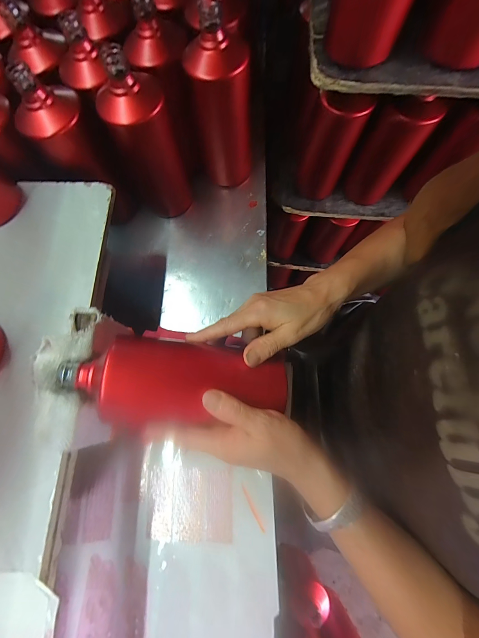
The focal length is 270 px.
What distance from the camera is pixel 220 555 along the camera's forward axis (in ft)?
1.02

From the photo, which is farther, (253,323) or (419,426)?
(253,323)

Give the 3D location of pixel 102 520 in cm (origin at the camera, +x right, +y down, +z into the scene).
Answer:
(-17.0, 24.6, 32.1)

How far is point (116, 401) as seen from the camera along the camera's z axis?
0.730 feet

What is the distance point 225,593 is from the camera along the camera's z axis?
301 mm

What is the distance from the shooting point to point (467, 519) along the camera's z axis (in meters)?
0.18

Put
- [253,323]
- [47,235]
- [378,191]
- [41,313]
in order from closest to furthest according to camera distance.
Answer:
[253,323] → [41,313] → [47,235] → [378,191]

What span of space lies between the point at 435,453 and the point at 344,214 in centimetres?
46.1

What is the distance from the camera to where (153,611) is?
0.984 ft

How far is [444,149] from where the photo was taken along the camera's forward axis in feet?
1.53

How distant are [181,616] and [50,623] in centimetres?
14.6

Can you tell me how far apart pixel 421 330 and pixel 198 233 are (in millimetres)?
342

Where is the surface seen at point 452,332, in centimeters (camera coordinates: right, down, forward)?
(15.2, 0.9, 19.9)

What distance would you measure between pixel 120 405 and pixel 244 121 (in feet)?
1.39

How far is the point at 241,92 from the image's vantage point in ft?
1.15

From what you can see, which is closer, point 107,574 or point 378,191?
point 107,574

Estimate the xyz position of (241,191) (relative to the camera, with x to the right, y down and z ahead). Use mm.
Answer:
(2, -220, 456)

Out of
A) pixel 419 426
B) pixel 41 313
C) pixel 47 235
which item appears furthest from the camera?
pixel 47 235

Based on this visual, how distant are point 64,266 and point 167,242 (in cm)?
16.6

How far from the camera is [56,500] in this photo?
23.9 cm

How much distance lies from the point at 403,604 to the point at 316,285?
27.8 centimetres

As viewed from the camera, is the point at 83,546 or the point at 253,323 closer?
the point at 253,323

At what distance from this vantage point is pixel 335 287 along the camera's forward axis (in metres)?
0.28
